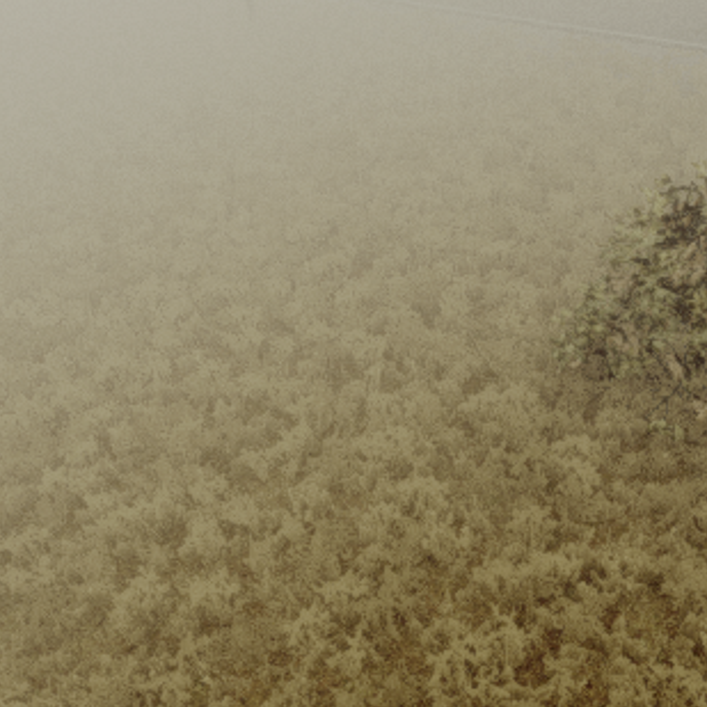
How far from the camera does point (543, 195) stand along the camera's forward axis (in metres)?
15.3

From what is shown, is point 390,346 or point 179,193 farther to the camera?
point 179,193

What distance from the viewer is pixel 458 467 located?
30.5 feet

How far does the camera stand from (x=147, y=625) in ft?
26.9

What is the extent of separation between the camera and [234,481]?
32.5 feet

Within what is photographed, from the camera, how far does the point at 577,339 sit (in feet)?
31.3

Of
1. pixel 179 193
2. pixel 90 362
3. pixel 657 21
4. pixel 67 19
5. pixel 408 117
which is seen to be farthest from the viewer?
pixel 67 19

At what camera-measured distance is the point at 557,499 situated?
8.28m

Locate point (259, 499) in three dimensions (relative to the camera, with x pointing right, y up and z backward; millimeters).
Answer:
(-1157, -1887, -9425)

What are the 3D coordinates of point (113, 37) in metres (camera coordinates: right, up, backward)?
(-8.92, 11.89, -29.67)

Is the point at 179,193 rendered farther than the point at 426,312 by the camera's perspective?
Yes

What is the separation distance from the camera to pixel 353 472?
9.60m

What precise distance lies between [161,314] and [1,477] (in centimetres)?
363

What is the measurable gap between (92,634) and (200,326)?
18.4ft

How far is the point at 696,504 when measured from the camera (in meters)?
7.77

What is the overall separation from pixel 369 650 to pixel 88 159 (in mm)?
16287

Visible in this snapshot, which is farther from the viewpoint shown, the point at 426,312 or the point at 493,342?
the point at 426,312

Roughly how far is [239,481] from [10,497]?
2.97 m

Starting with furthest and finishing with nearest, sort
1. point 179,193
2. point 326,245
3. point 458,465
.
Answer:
1. point 179,193
2. point 326,245
3. point 458,465

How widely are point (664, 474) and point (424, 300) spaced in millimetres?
5024

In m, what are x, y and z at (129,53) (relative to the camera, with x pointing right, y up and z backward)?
(-8.02, 10.88, -28.50)

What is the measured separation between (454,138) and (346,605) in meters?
13.6

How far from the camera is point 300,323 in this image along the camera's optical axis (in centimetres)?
1203
